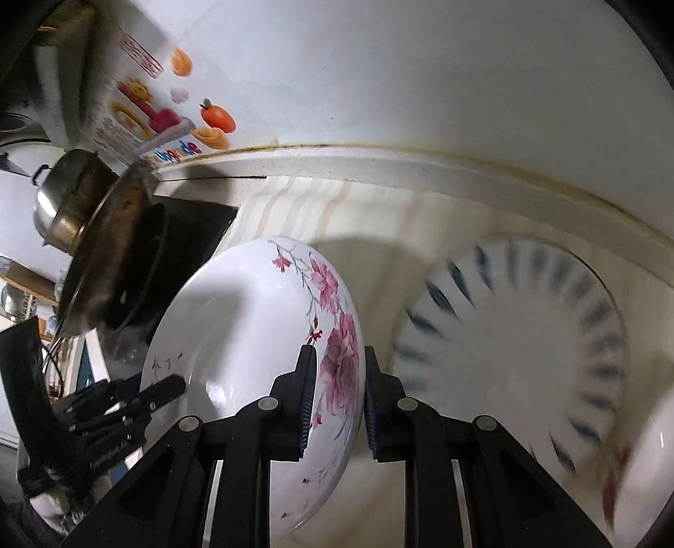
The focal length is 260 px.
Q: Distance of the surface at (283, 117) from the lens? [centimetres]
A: Approximately 23.0 centimetres.
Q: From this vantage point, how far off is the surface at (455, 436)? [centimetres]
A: It's about 6.4 centimetres away.
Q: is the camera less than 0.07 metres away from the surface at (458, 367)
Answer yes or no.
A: No
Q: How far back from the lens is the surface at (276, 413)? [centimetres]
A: Somewhere near 7.2 centimetres.
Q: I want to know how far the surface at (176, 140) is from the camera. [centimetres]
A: Approximately 35.8 centimetres.
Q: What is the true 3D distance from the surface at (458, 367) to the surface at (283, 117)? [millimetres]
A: 272 millimetres
